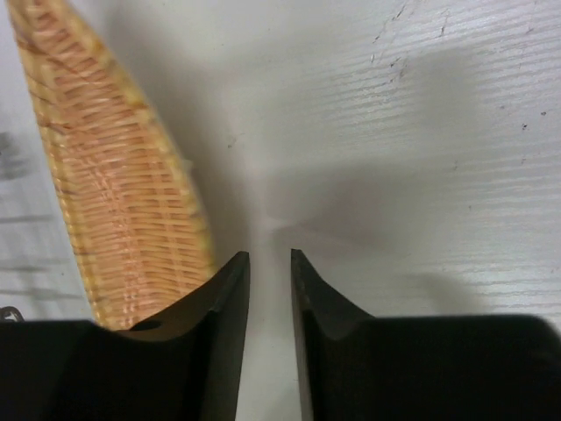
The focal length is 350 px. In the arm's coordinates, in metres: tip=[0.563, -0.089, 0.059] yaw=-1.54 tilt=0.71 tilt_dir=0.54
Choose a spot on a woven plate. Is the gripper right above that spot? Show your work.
Woven plate: pixel (131, 208)
Going straight down, the gripper lands at: (290, 240)
Gap right in the image ≈ -0.077 m
Gap up in the image ≈ 0.014 m
Image right, in the arm's axes = (cos(yaw), sin(yaw)) = (cos(-1.54), sin(-1.54)) = (0.031, -1.000)
Image up, in the arm's axes = (-sin(yaw), cos(yaw)) = (1.000, 0.031)
Move = gap right * image right + gap up * image up = -0.077 * (0.031, -1.000) + 0.014 * (1.000, 0.031) = (0.012, 0.077) m
Target = tip + move = (0.563, -0.089) + (0.012, 0.077) = (0.575, -0.012) m
Distance to move = sqrt(0.012^2 + 0.077^2) = 0.078 m
Lined up (within 0.02 m)? 0.078 >= 0.02, so no
